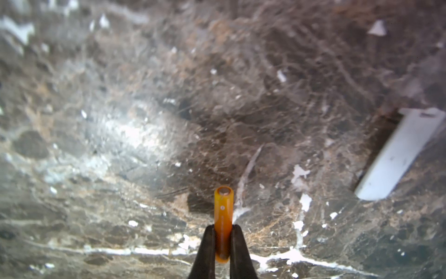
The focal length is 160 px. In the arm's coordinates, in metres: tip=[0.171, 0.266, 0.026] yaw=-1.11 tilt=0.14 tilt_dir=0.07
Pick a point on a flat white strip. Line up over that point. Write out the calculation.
Flat white strip: at (398, 155)
Spot straight below the gripper: (219, 233)
Gap right in the picture ≈ 0.109 m
Gap up in the picture ≈ 0.042 m
Picture right, in the arm's axes = (cos(yaw), sin(yaw)) = (cos(-1.11), sin(-1.11)) = (0.445, -0.896)
Picture up, in the arm's axes = (-sin(yaw), cos(yaw)) = (0.896, 0.445)
Move = gap right * picture right + gap up * picture up = 0.109 * (0.445, -0.896) + 0.042 * (0.896, 0.445) = (0.086, -0.079) m
New position = tip + move = (0.171, 0.266) + (0.086, -0.079) = (0.257, 0.187) m
Length of the move = sqrt(0.086^2 + (-0.079)^2) = 0.117 m
Already lined up (within 0.02 m)? 0.117 >= 0.02, so no
